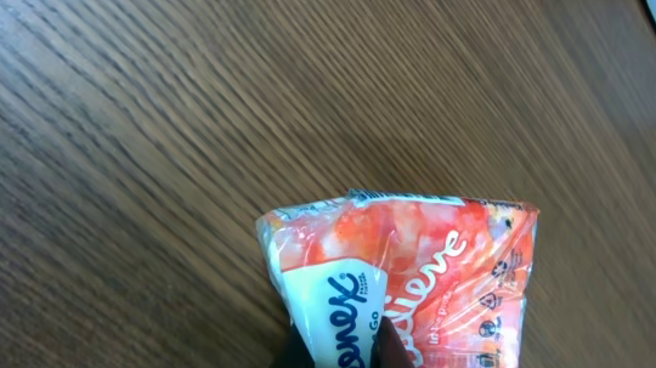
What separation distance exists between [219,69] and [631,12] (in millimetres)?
189

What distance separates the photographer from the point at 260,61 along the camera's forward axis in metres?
0.105

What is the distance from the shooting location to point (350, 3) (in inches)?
4.60

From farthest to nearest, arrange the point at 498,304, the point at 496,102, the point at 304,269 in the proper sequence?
the point at 496,102 → the point at 498,304 → the point at 304,269

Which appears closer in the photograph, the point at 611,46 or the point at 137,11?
the point at 137,11

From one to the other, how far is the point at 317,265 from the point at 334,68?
2.49 inches

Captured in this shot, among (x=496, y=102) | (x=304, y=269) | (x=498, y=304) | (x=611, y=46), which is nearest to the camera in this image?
(x=304, y=269)

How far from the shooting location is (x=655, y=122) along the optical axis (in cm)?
17.8

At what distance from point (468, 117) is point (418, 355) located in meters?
0.080

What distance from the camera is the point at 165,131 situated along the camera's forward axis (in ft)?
0.311

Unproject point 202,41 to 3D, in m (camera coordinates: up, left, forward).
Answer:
(0.035, 0.031, 0.100)

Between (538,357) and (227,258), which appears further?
(538,357)

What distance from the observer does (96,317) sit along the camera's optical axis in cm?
8.7

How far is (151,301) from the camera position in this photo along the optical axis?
0.091 metres

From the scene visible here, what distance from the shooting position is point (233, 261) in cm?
9.9

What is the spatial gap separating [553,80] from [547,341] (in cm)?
10.0

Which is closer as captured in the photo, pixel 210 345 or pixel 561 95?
pixel 210 345

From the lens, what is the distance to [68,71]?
0.289ft

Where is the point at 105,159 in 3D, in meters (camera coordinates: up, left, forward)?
(0.005, 0.050, 0.090)

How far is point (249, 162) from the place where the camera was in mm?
102

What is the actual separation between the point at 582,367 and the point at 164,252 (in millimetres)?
159

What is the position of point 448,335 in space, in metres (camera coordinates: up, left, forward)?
(-0.036, -0.029, 0.091)

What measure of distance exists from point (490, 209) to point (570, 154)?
85 mm
